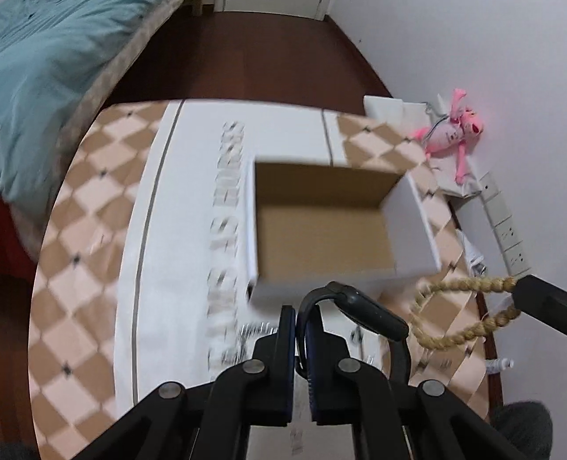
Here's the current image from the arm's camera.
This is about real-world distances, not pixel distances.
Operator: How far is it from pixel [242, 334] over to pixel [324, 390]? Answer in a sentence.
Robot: The vector from pixel [242, 334] to pixel [324, 390] has a length of 19 cm.
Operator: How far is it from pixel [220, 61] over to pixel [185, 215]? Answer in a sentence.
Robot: The vector from pixel [220, 61] to pixel [185, 215] has a length of 132 cm.
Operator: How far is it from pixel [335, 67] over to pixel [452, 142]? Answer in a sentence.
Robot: The vector from pixel [335, 67] to pixel [452, 142] has a length of 98 cm.
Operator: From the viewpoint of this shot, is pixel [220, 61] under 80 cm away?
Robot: No
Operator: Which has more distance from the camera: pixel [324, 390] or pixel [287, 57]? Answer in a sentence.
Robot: Of pixel [287, 57] and pixel [324, 390], the more remote from the camera is pixel [287, 57].
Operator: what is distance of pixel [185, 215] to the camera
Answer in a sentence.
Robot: In this image, the depth of pixel [185, 215] is roughly 29 cm.
